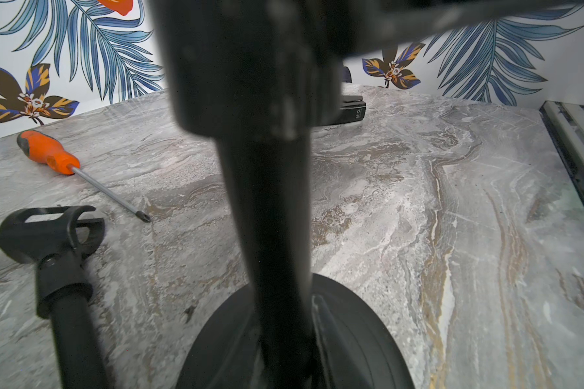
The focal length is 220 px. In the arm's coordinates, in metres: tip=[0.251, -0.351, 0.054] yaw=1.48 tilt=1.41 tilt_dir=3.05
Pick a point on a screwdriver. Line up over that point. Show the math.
Screwdriver: pixel (41, 147)
Going straight down, the gripper lands at: (293, 352)
Offset right in the picture ≈ -0.292 m
Offset up in the picture ≈ 0.184 m
Picture right, in the arm's axes = (cos(yaw), sin(yaw)) = (cos(1.48), sin(1.48)) = (0.091, 0.996)
Picture up, in the arm's axes = (-sin(yaw), cos(yaw)) = (-0.996, 0.091)
Move = offset right × picture right + offset up × picture up = -0.292 × (0.091, 0.996) + 0.184 × (-0.996, 0.091) = (-0.210, -0.274) m
Goal = tip + move = (0.251, -0.351) + (-0.210, -0.274) = (0.041, -0.625) m
Length of the move = √((-0.210)² + (-0.274)²) = 0.345 m
Already lined up (within 0.02 m)? 0.345 ≥ 0.02, so no
